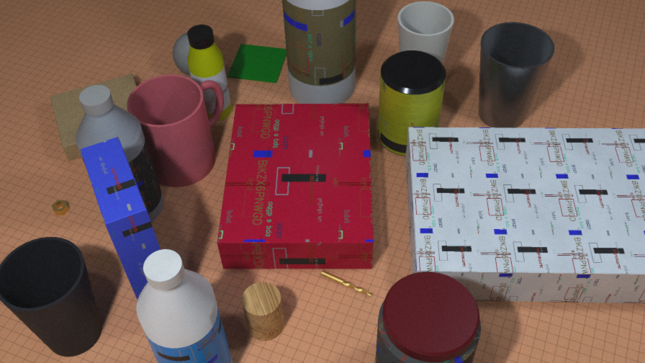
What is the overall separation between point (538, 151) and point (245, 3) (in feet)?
1.680

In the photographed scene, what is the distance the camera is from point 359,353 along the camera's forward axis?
715 mm

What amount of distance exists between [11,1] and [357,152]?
2.091ft

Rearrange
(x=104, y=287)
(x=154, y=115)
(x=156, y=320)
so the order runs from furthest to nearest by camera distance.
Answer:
(x=154, y=115)
(x=104, y=287)
(x=156, y=320)

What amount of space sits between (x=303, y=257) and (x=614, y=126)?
0.437m

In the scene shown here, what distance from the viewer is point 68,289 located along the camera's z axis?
2.392 ft

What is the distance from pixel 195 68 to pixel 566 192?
0.446 meters

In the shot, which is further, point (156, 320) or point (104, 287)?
point (104, 287)

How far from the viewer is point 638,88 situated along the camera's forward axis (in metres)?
0.948

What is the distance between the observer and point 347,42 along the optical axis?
87.4 cm

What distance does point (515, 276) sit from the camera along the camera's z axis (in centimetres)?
71.1

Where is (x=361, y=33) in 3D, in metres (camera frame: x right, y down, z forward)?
(0.056, -0.212, 1.035)

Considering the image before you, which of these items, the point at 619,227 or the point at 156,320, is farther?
the point at 619,227

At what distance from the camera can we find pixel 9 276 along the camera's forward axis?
67.0cm

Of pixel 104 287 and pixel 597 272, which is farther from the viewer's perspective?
pixel 104 287

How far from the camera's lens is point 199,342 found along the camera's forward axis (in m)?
0.607

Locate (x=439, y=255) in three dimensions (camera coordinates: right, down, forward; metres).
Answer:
(0.116, 0.073, 0.720)

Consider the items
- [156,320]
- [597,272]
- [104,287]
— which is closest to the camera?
[156,320]

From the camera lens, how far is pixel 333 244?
2.439 ft

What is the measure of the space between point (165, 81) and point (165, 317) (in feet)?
1.140

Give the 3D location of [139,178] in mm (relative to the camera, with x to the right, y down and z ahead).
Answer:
(-195, -3, 771)

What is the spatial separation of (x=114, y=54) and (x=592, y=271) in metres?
0.692

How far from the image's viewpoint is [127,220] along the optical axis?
60.6cm
